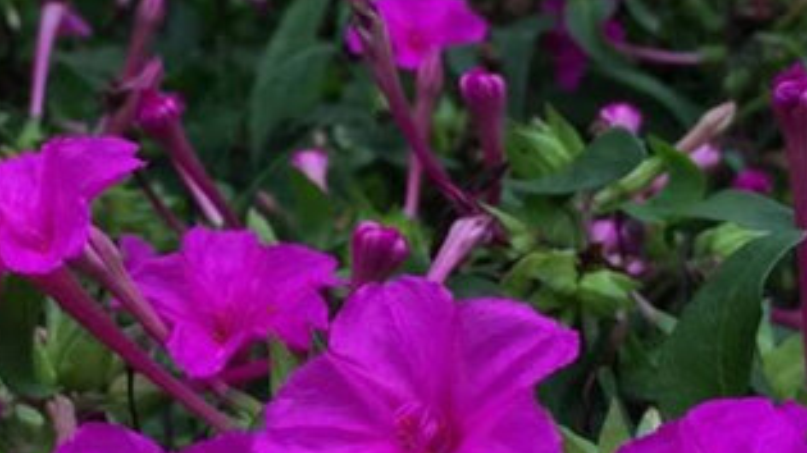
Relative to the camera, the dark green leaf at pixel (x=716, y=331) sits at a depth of 0.28 metres.
